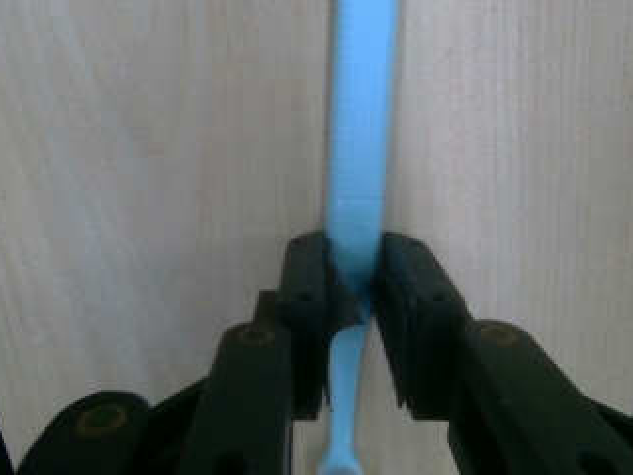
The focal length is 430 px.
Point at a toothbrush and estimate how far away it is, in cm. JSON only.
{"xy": [364, 28], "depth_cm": 9.5}
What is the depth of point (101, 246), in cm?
11.3
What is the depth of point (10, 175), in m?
0.108
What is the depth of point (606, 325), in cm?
11.7
